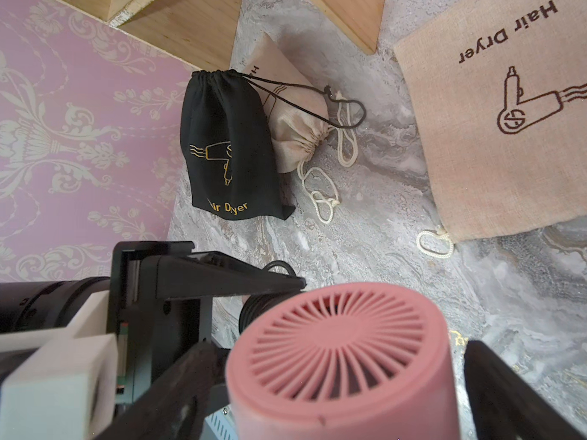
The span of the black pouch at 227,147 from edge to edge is 13.0 cm.
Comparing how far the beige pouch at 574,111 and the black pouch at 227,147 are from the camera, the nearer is the beige pouch.
